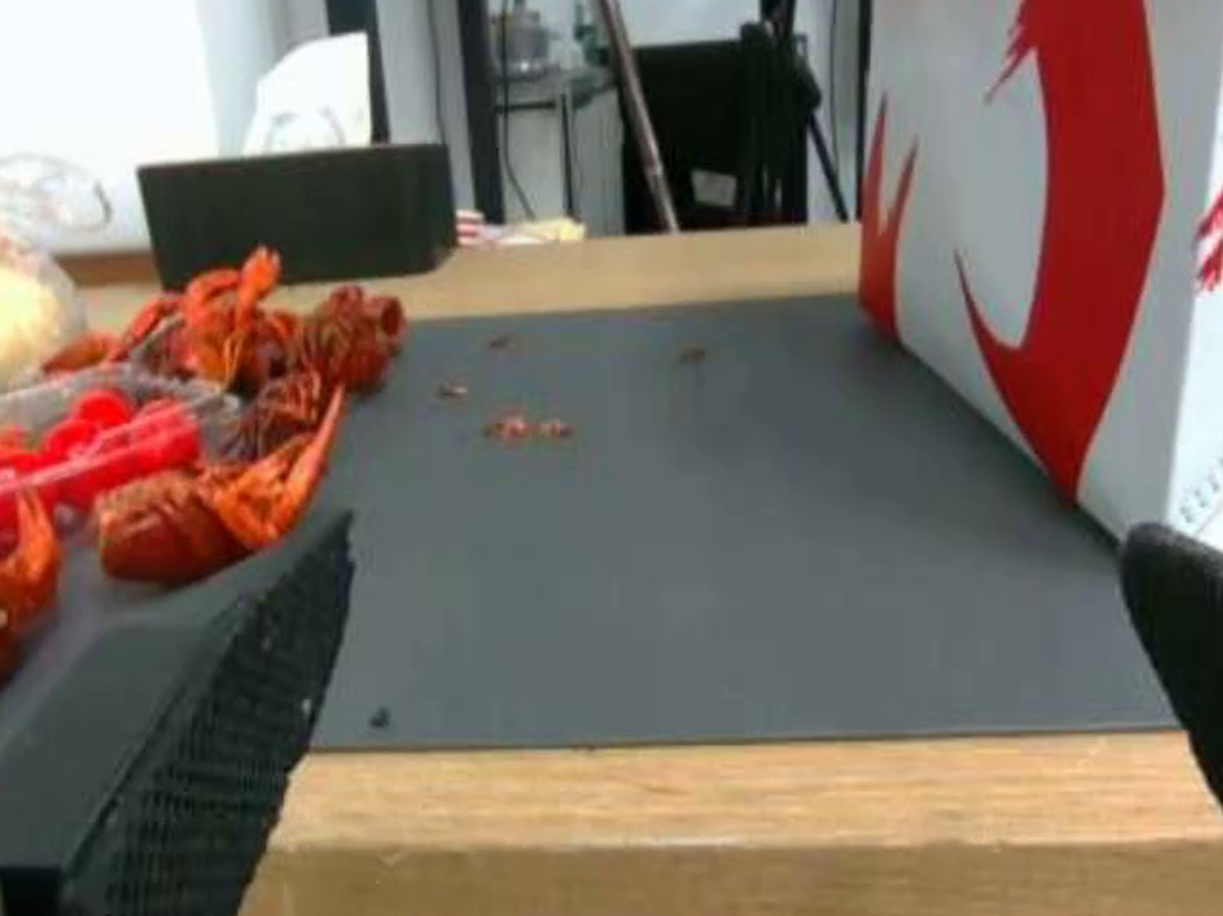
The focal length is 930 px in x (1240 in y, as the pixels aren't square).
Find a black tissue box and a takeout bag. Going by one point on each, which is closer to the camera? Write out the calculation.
Black tissue box: at (347, 215), depth ≈ 75.6 cm
Takeout bag: at (1218, 171), depth ≈ 24.9 cm
Compare the depths: 24.9 < 75.6
Closer: takeout bag
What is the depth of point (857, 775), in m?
0.225
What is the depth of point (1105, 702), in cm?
23.9
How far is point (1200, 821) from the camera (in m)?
0.202
